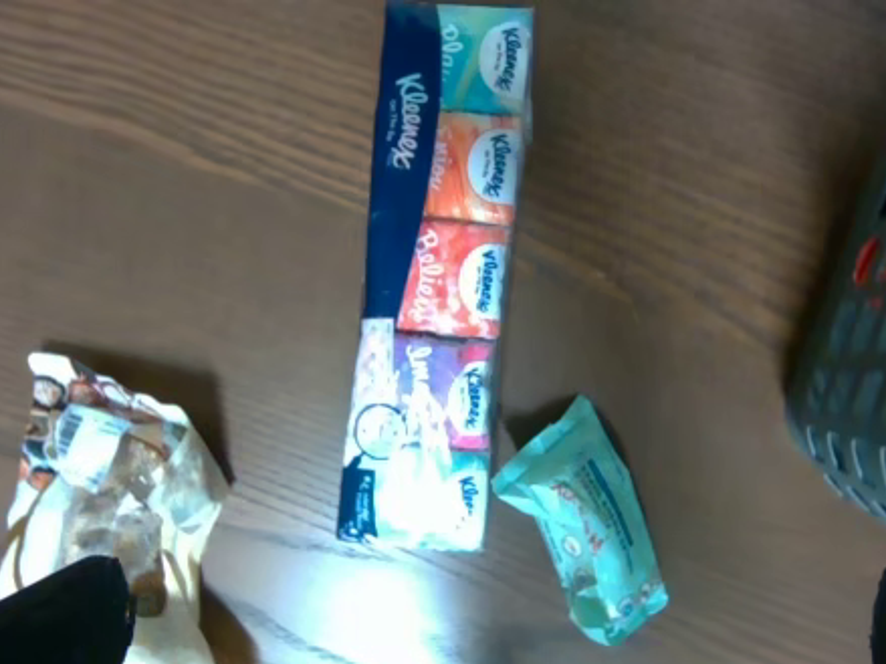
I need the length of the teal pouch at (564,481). 4.5 inches
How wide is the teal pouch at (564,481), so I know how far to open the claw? 2.2 inches
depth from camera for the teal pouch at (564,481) 13.0 inches
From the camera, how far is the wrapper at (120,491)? 13.5 inches
